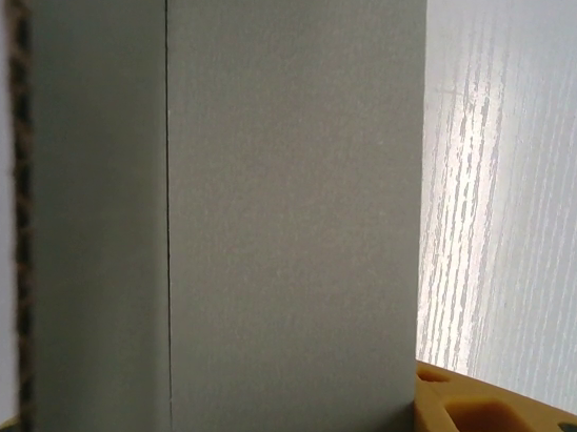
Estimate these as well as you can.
The z-distance from the camera to the paper box at (287, 229) is 0.053 m.
The camera is separated from point (508, 128) by 0.173 m.
In terms of distance to the camera, between point (401, 425) and point (538, 156) the larger belongs to point (538, 156).
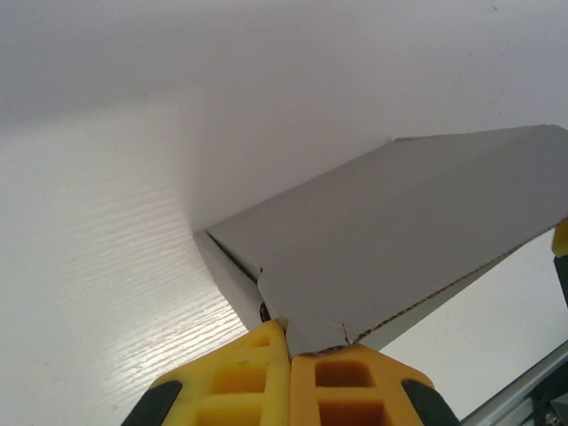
The z-distance from the camera to point (248, 379) is 0.069 m.
The camera is separated from point (160, 136) by 0.180 m.
In terms of distance to the camera, between point (415, 121) and point (122, 296) the larger belongs to point (415, 121).
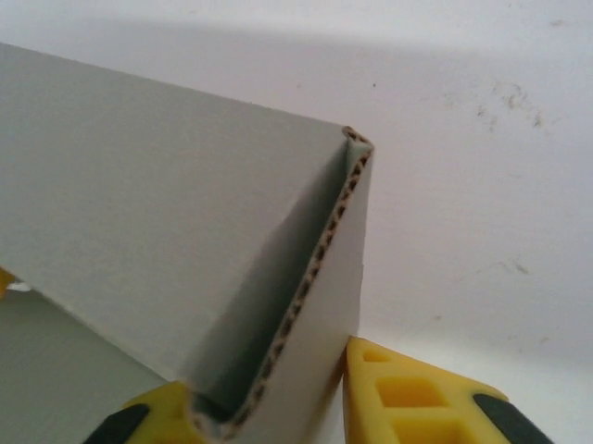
The z-distance from the camera to the paper box at (167, 203) is 0.072 m.
The camera is separated from point (255, 160) by 0.075 m.
In terms of distance to the camera, between point (466, 212) and point (209, 231) the larger belongs to point (466, 212).
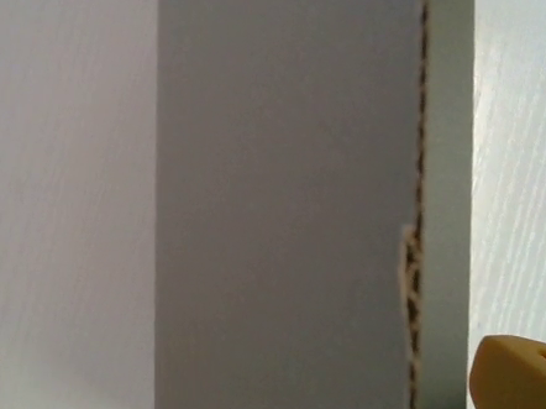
The z-distance from the camera to point (47, 189) is 0.155 m.
The camera is separated from point (125, 354) by 0.165 m.
